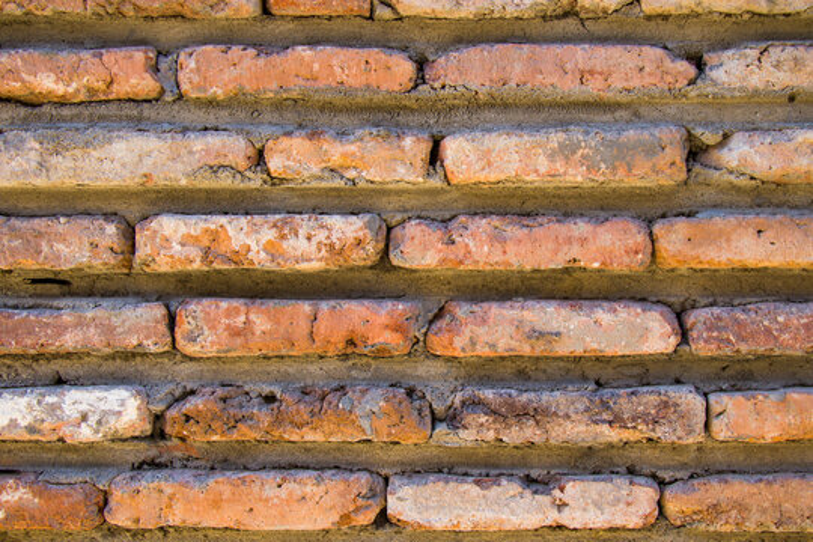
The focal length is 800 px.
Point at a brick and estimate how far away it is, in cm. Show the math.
Position in the image: (243, 500)
Opposite edges: (107, 500), (381, 497)
Apparent size = √((381 − 107)² + (500 − 497)²) = 274 px
Physical size ≈ 25.0 cm
Depth = focal length × physical size ÷ apparent size = 800 × 25.0 ÷ 274 = 73.0 cm
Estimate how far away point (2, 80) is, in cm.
73.3
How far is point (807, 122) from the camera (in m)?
0.732
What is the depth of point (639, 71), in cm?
72.4
